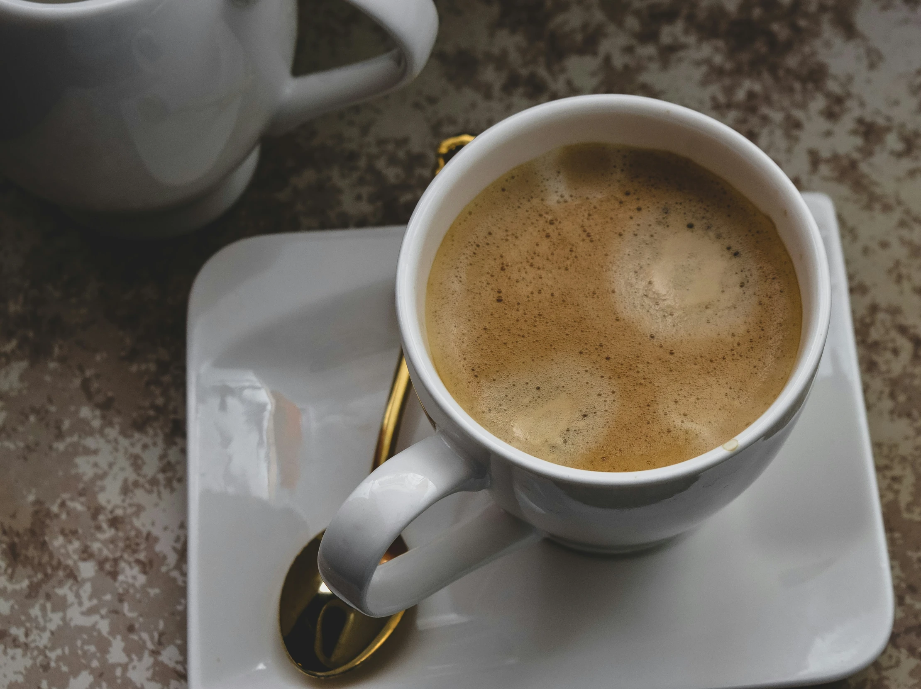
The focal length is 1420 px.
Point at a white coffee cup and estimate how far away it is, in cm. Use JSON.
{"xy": [518, 471], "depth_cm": 25.6}
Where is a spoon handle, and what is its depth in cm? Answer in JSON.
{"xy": [401, 369], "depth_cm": 32.2}
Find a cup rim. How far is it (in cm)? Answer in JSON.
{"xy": [573, 473], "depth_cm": 25.2}
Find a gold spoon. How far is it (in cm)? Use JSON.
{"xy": [308, 594], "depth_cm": 30.9}
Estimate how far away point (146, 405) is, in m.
0.35
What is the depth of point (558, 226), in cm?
29.3
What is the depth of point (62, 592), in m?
0.33
